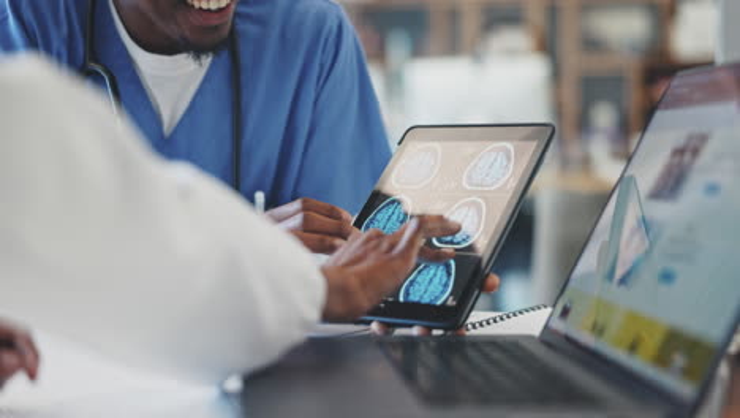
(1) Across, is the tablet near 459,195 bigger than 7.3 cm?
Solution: Yep
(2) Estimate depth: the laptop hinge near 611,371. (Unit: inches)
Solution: 48.8 in
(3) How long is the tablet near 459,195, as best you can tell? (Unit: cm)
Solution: 22.4 cm
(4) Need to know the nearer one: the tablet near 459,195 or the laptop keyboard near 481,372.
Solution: The laptop keyboard
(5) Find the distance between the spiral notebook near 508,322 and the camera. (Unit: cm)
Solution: 159.9 cm
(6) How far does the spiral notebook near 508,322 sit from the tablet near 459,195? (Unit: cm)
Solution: 15.8 cm
